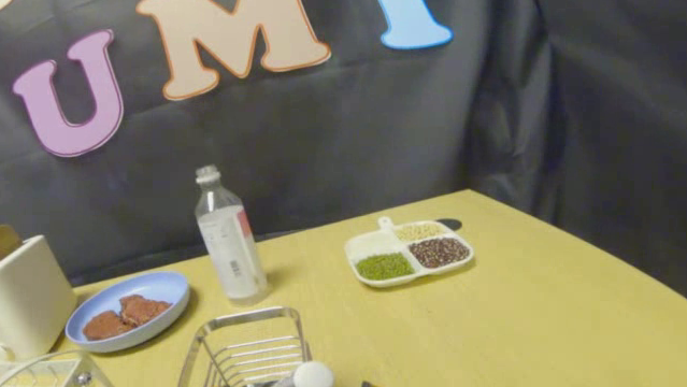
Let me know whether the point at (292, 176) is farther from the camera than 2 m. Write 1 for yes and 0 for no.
0
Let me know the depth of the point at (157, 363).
The camera is 0.318 m from the point at (157, 363).
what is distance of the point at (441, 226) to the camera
About 0.524 m.
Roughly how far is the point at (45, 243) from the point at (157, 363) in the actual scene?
Around 0.362 m.
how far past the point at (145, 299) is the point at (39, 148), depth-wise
Approximately 0.170 m.
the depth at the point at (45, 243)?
Roughly 0.450 m.
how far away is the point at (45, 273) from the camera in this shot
The camera is 0.419 m from the point at (45, 273).
